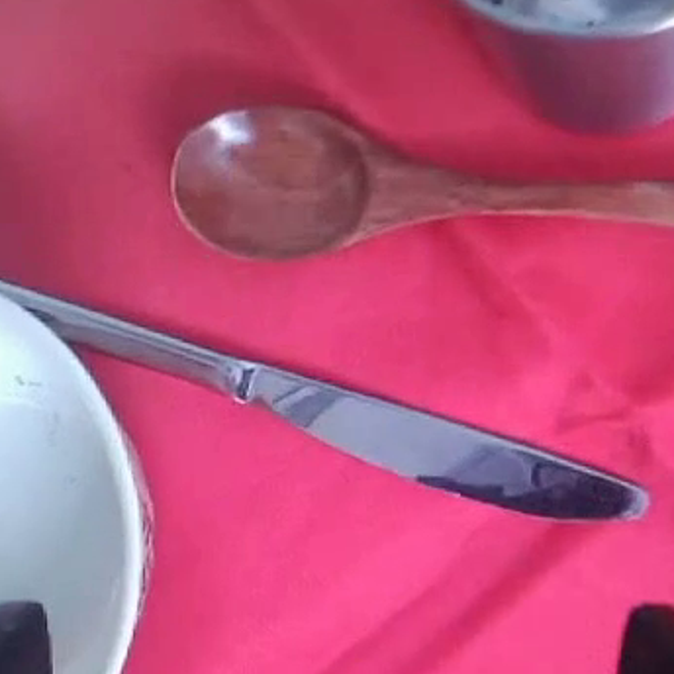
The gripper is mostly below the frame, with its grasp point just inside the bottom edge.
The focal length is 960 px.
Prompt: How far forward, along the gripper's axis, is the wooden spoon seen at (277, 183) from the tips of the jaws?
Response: 151 mm

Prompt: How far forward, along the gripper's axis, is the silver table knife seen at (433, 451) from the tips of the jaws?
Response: 114 mm

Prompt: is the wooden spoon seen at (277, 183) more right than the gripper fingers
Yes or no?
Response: no

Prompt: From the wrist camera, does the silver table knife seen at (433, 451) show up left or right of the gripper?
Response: right

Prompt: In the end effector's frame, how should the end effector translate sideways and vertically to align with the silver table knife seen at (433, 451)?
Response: 27 mm right and 21 mm down

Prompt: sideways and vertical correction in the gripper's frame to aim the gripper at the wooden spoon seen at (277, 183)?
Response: 12 mm left and 38 mm up

